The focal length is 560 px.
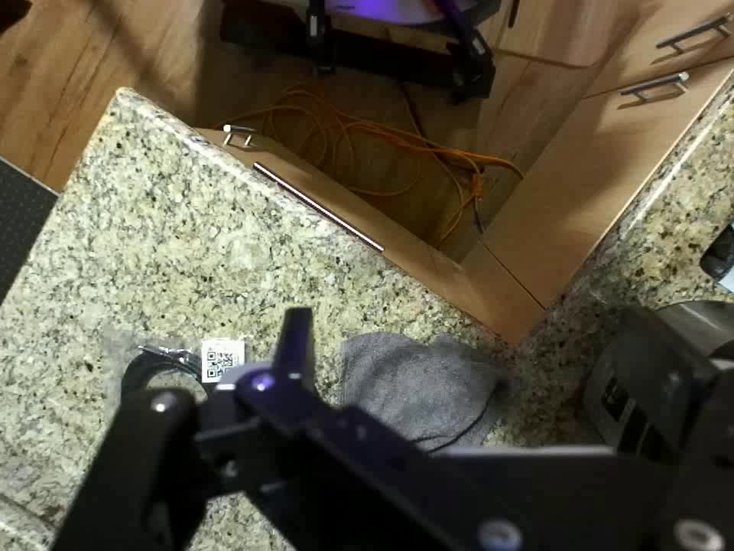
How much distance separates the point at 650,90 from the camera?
921 mm

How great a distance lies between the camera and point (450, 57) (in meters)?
1.35

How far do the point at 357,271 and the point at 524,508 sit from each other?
0.58 metres

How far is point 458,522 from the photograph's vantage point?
0.233 ft

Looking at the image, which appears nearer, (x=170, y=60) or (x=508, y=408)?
(x=508, y=408)

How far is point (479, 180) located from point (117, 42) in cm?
102.2

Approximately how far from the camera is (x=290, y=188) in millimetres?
711

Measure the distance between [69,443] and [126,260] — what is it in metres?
0.26

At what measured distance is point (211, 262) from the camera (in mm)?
669

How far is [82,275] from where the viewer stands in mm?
679

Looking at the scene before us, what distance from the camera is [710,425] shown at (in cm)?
9.6

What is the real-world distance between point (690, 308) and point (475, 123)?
0.96 m

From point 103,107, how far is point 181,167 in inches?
40.58

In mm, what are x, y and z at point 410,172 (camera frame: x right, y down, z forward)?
(118, -281, 1531)

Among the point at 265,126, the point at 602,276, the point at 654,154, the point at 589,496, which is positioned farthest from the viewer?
the point at 265,126

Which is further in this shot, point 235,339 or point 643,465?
point 235,339

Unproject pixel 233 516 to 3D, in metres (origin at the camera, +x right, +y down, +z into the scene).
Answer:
(-0.177, 0.320, 0.742)

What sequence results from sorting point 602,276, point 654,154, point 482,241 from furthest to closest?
point 482,241, point 654,154, point 602,276

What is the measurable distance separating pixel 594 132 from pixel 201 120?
98.8 centimetres

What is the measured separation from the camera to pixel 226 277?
67.2 cm

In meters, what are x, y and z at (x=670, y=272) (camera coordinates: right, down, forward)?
(0.350, -0.004, 0.647)

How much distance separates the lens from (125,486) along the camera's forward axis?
86mm

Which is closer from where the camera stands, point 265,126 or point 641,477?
point 641,477
